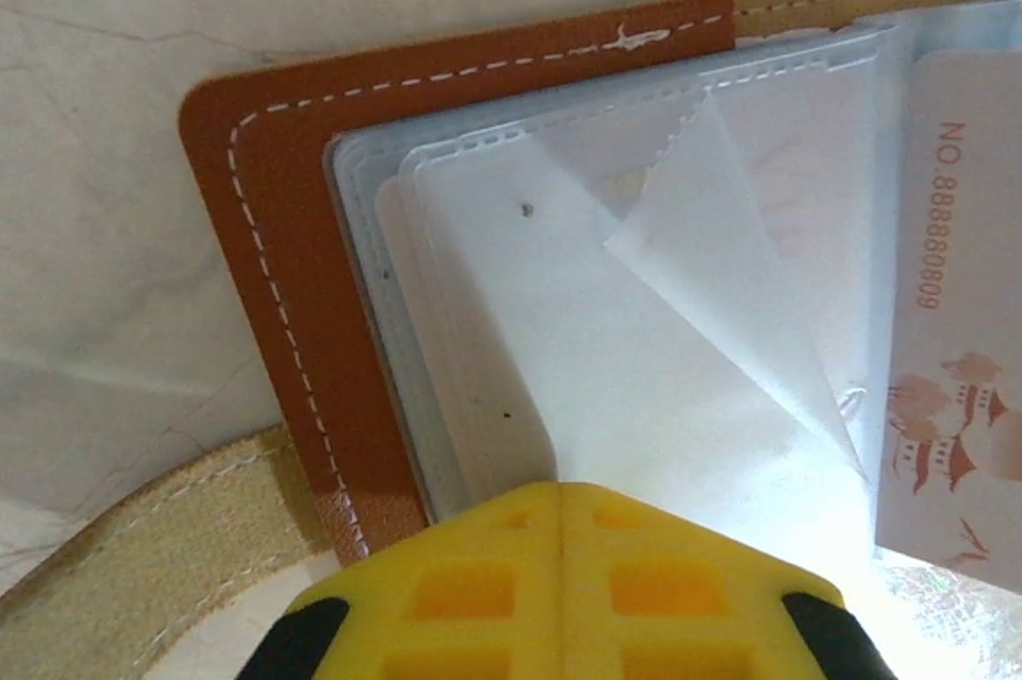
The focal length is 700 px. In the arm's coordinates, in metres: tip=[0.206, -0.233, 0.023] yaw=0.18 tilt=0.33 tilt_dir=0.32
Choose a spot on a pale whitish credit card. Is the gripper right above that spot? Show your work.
Pale whitish credit card: at (1008, 454)
Spot straight below the gripper: (541, 478)
Offset right in the picture ≈ 0.056 m
Offset up in the picture ≈ 0.009 m
Picture right, in the arm's axes = (cos(yaw), sin(yaw)) = (cos(0.18), sin(0.18)) = (0.984, 0.179)
Picture up, in the arm's axes = (-sin(yaw), cos(yaw)) = (-0.179, 0.984)
Move = offset right · picture right + offset up · picture up = 0.056 · (0.984, 0.179) + 0.009 · (-0.179, 0.984) = (0.053, 0.019) m
Goal = tip + move = (0.206, -0.233) + (0.053, 0.019) = (0.259, -0.214) m
Length of the move = √(0.053² + 0.019²) = 0.056 m
Lined up (within 0.02 m)? 0.056 ≥ 0.02, so no
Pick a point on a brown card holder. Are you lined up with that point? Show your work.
Brown card holder: at (257, 131)
Spot straight below the gripper: (541, 478)
Offset right in the picture ≈ -0.030 m
Offset up in the picture ≈ 0.054 m
Picture right, in the arm's axes = (cos(yaw), sin(yaw)) = (cos(0.18), sin(0.18)) = (0.984, 0.179)
Picture up, in the arm's axes = (-sin(yaw), cos(yaw)) = (-0.179, 0.984)
Move = offset right · picture right + offset up · picture up = -0.030 · (0.984, 0.179) + 0.054 · (-0.179, 0.984) = (-0.039, 0.048) m
Goal = tip + move = (0.206, -0.233) + (-0.039, 0.048) = (0.167, -0.185) m
Length of the move = √((-0.039)² + 0.048²) = 0.062 m
Lined up (within 0.02 m)? 0.062 ≥ 0.02, so no
